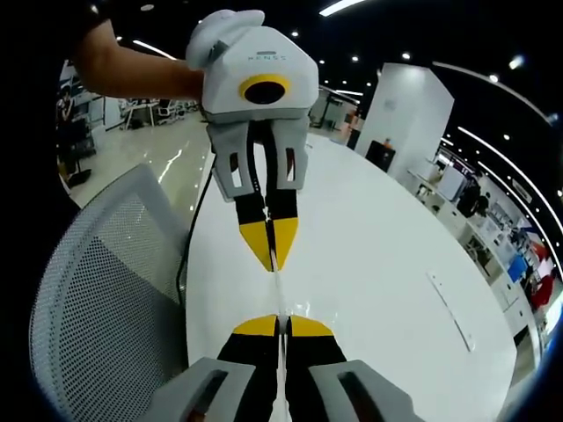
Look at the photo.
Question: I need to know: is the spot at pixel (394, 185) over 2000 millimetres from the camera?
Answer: No

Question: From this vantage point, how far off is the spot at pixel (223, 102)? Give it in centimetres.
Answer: 10.0

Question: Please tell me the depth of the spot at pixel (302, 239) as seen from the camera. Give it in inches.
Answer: 15.6

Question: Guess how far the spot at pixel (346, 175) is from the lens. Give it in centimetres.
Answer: 84.8

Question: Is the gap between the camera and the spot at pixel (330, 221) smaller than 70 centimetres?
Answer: Yes

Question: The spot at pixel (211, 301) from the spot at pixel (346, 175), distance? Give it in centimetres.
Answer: 81.5

